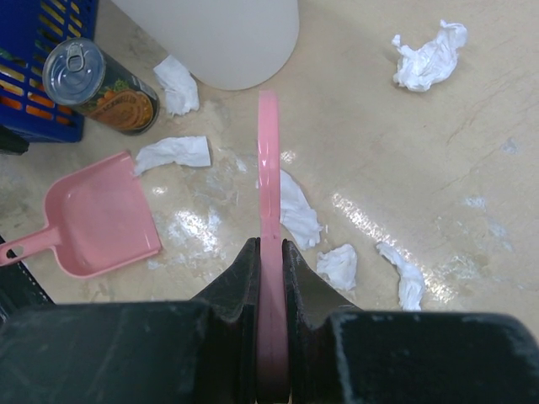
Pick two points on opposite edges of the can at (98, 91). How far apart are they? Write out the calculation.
True size ≈ 6.8 cm
Edges: (81, 113), (120, 64)
Apparent size = √((120 - 81)² + (113 - 64)²) = 63 px
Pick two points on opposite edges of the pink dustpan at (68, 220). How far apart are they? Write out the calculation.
True size ≈ 13.2 cm
Edges: (55, 183), (89, 276)
Apparent size = √((89 - 55)² + (276 - 183)²) = 99 px
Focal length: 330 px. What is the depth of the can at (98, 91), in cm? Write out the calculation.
Depth = focal length · true size / apparent size = 330 · 6.8 / 63 = 35.6 cm
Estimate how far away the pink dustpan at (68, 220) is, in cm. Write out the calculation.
Depth = focal length · true size / apparent size = 330 · 13.2 / 99 = 44.0 cm
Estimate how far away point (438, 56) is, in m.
0.358
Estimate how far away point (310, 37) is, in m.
0.408
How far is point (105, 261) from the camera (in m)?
0.436
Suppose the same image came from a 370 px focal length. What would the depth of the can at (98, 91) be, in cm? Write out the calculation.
Depth = focal length · true size / apparent size = 370 · 6.8 / 63 = 39.9 cm
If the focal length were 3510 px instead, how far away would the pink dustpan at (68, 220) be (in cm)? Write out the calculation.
Depth = focal length · true size / apparent size = 3510 · 13.2 / 99 = 468.0 cm
